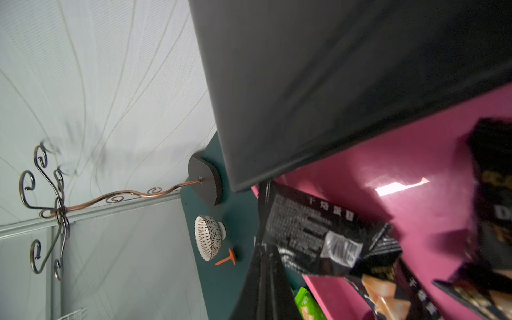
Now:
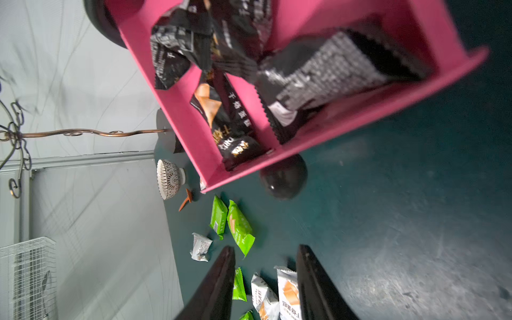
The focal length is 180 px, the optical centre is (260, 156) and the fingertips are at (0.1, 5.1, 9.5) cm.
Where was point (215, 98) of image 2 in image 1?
[401, 297]
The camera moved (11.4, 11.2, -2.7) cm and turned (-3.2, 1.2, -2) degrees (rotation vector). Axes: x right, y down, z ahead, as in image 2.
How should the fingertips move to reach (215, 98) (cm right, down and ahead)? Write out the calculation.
Same point in image 1: (401, 297)
Lens distortion: small
With the camera's turn undone = (401, 297) rotated by (3.2, -1.2, 2) degrees = (385, 284)
Disparity in y = 284 - 98 = 186 px
Pixels from centre = 284 - 156 = 128 px
Depth = (focal length · move down - pixels from centre · move ahead) / disparity = (180 · 11.2 - 128 · (-2.7)) / 186 = (2016 - (-345.6)) / 186 = 2361.6 / 186 = 12.7 cm
Right of the camera ≈ -3.2 cm
Down from the camera ≈ -3.8 cm
Offset = (right, down, depth) - fingertips = (-3.2, -3.8, 12.7) - (0.1, 5.1, 9.5) = (-3.3, -8.9, 3.2) cm
If I closed now, would that point be between the fingertips? no
